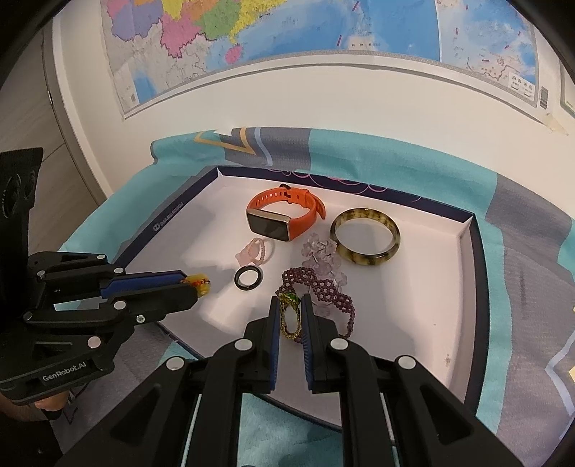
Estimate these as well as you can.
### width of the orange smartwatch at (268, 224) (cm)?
6.6 cm

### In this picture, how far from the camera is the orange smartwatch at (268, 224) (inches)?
7.3 in

